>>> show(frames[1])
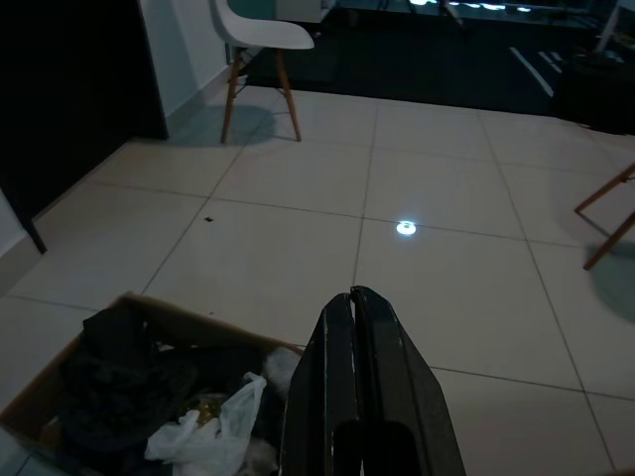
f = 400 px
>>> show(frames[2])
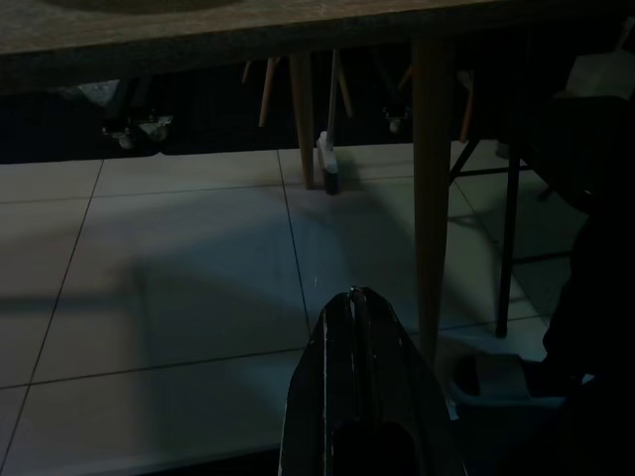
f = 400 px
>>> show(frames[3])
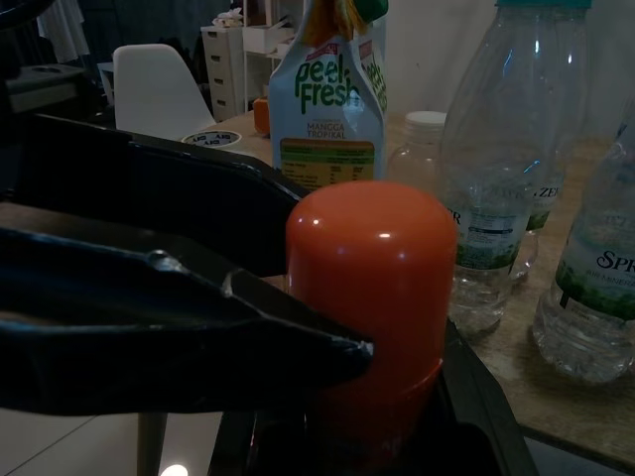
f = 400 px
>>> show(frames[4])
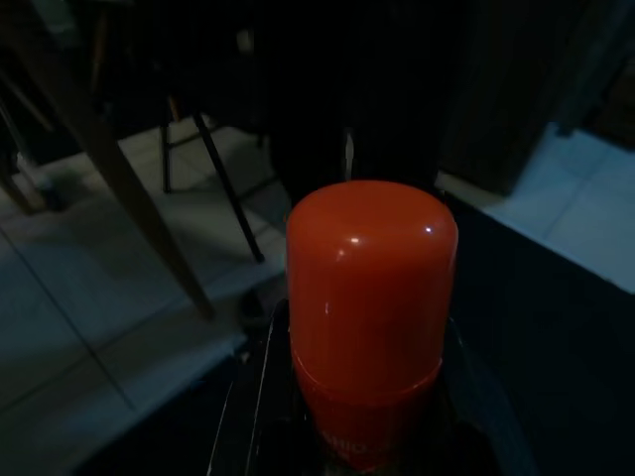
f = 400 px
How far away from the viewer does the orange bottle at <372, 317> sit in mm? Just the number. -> 57
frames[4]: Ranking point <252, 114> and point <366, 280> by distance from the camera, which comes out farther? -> point <252, 114>
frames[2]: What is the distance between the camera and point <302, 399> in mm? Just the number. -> 74
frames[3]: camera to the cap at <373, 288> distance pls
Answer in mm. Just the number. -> 56
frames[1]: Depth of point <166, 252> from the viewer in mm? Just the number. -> 1151
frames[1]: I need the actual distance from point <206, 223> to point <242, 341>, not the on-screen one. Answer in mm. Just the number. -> 621
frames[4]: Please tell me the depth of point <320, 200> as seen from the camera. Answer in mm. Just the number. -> 67
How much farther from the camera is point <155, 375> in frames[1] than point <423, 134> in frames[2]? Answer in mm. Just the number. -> 183
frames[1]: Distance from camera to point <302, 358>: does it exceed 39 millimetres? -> yes
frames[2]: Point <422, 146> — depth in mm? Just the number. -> 482
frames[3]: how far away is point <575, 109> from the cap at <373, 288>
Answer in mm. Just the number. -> 209
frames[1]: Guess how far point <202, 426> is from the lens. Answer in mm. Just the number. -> 582
